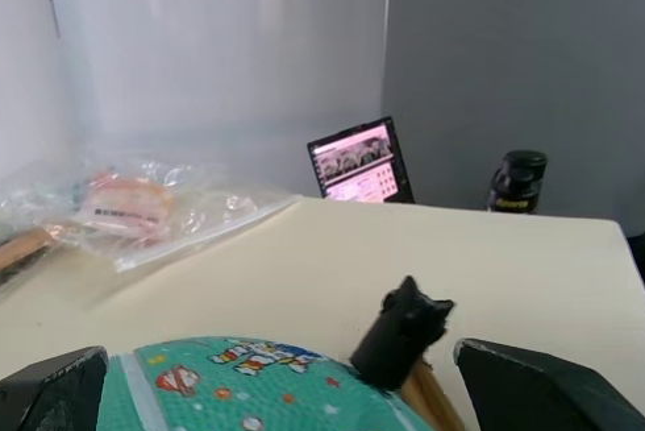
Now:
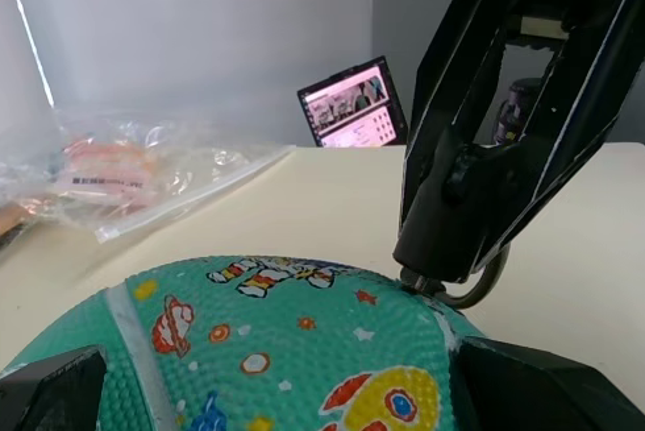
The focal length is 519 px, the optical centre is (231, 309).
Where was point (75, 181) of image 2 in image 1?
[97, 212]
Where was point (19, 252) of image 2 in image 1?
[41, 273]
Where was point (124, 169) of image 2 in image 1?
[143, 204]
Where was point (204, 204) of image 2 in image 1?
[214, 244]
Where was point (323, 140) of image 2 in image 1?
[328, 190]
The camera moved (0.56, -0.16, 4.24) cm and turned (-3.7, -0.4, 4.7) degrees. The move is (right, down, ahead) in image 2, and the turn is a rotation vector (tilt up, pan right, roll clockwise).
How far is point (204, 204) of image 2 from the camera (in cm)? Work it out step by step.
Same point in image 1: (214, 244)
Lens distortion: small
With the camera's turn undone = (214, 244) rotated by (3.7, 0.4, -4.7) degrees = (211, 211)
Shift in x = 211 - 204 = 7 px, too small to triangulate
Estimated depth ≈ 53.8 cm
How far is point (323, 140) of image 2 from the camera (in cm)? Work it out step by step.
Same point in image 1: (328, 190)
Lens distortion: small
With the camera's turn undone = (328, 190) rotated by (3.7, 0.4, -4.7) degrees = (322, 146)
Shift in y = 146 - 140 = 6 px, too small to triangulate
Estimated depth ≈ 105.8 cm
